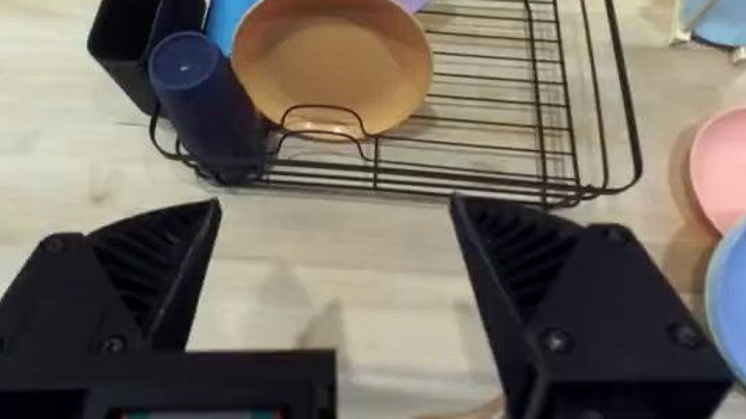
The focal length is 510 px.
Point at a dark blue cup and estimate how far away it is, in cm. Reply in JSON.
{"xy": [203, 97], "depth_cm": 37.2}
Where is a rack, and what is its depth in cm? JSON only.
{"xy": [504, 97], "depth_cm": 54.2}
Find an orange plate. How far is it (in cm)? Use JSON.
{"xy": [329, 55], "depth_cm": 45.3}
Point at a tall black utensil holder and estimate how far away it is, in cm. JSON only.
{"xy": [140, 13], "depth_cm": 46.6}
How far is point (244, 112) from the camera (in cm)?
42.2
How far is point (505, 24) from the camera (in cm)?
58.3
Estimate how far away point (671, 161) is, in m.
0.510
